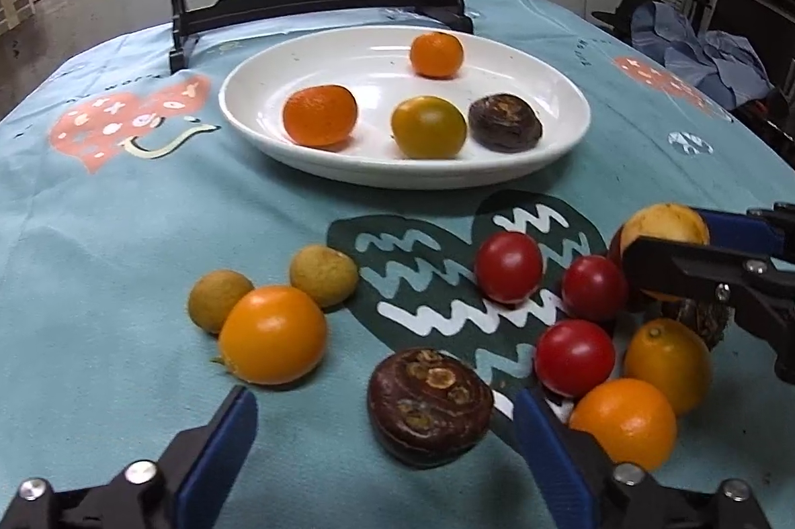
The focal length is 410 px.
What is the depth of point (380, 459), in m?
0.130
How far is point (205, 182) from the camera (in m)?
0.222
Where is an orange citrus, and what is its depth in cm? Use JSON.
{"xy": [628, 417], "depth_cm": 10.7}
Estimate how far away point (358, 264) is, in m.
0.181
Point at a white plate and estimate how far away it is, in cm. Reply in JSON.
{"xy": [363, 59], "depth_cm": 33.6}
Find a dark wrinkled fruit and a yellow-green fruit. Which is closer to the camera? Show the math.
Dark wrinkled fruit: pixel (430, 407), depth ≈ 11.9 cm
Yellow-green fruit: pixel (322, 271), depth ≈ 16.0 cm
Compare the depths: 11.9 < 16.0
Closer: dark wrinkled fruit
